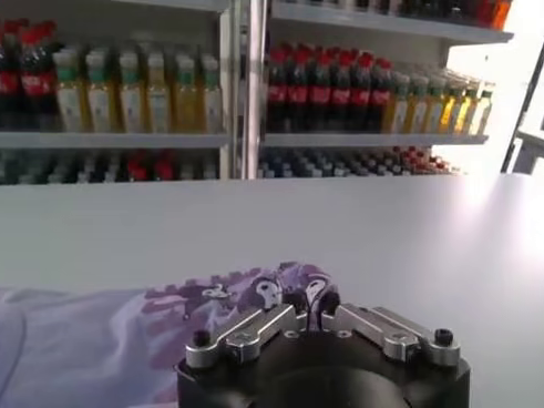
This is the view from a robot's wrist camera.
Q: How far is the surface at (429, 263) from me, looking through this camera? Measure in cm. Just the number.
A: 41.3
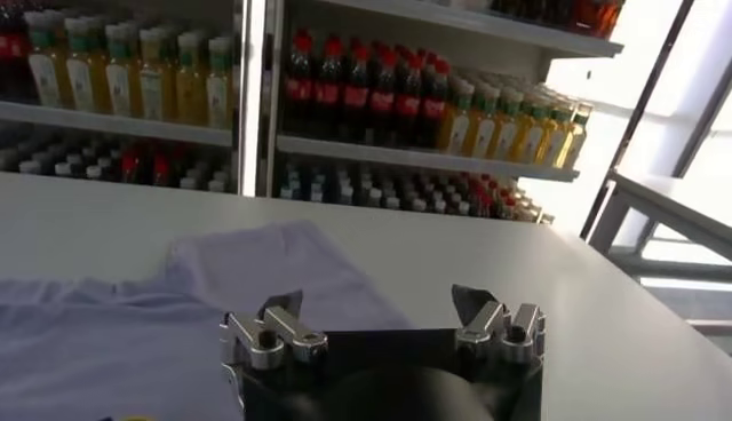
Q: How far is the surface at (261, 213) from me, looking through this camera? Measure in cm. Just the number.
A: 42.2
